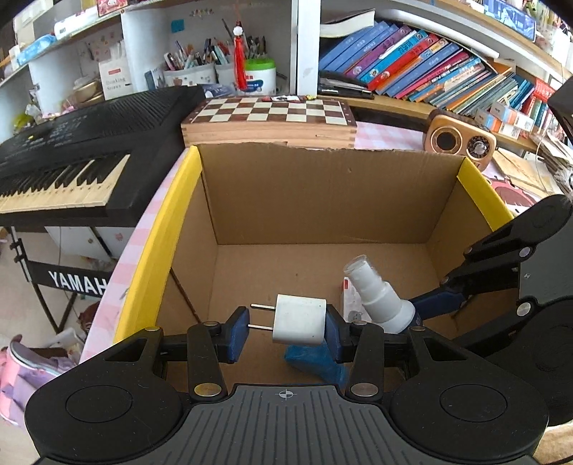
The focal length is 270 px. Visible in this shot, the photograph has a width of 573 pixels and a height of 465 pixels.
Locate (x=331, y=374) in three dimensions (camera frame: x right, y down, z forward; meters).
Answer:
(0.032, 0.093, 0.178)

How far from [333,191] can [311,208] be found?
0.026 metres

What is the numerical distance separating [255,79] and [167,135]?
256 mm

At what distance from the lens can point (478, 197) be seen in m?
0.176

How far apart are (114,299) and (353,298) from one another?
229 millimetres

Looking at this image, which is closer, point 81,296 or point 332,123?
point 332,123

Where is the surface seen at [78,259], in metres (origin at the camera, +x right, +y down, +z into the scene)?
(-0.983, 0.059, 0.972)

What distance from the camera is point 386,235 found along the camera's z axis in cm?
26.3

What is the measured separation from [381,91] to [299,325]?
59.7 cm

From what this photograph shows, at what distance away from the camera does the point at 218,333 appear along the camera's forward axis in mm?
103

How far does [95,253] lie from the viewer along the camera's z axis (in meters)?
0.955

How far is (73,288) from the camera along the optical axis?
0.708 m

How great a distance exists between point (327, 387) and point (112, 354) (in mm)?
68

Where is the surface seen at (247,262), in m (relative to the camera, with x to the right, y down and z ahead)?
(-0.039, 0.015, 0.258)

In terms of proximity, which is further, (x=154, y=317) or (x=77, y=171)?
(x=77, y=171)

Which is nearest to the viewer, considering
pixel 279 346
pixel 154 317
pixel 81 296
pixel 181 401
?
pixel 181 401

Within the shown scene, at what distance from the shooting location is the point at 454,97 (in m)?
0.496

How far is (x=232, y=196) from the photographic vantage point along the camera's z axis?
8.72 inches

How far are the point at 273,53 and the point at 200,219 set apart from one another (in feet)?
2.065

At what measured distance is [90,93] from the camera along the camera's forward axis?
21.27 inches

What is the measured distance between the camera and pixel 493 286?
118 mm

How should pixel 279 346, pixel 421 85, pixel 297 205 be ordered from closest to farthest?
pixel 279 346, pixel 297 205, pixel 421 85

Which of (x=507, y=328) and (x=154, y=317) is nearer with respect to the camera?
(x=507, y=328)
